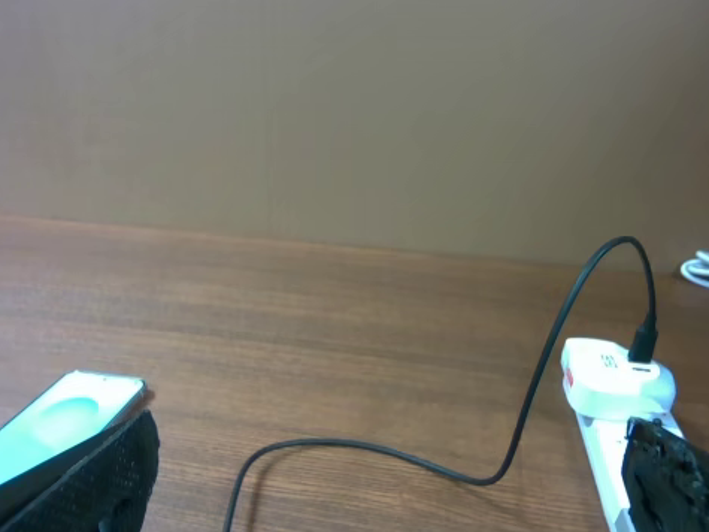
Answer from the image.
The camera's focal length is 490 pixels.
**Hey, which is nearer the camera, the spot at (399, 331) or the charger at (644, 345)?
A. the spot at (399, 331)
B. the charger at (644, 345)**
B

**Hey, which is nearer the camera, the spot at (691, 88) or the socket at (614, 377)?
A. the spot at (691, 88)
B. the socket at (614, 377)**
B

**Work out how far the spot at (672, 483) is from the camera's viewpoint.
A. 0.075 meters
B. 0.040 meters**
A

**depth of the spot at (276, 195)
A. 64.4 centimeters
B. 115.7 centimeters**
A

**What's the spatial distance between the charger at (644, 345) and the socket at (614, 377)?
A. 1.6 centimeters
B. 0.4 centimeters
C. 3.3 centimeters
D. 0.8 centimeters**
C

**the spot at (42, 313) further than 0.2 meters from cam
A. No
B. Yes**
B

